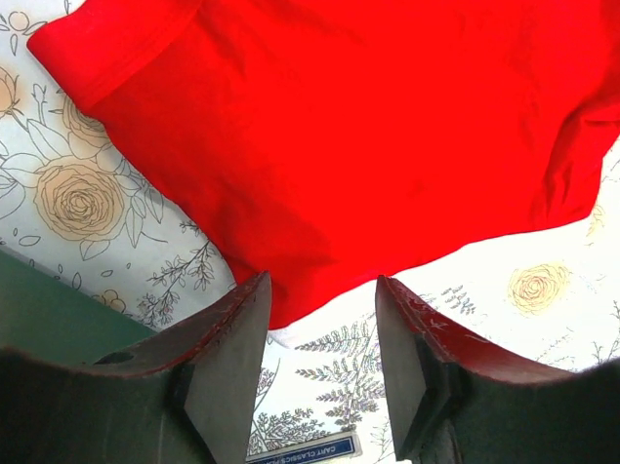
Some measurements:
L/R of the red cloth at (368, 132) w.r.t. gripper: Right
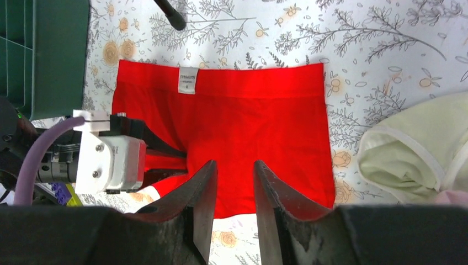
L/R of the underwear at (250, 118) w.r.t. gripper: Right
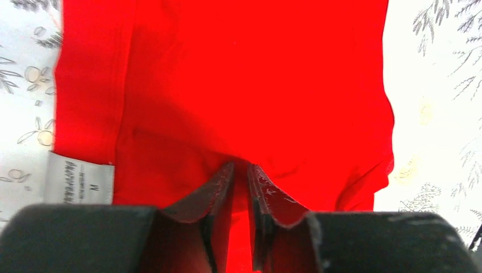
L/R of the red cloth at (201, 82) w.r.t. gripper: Left
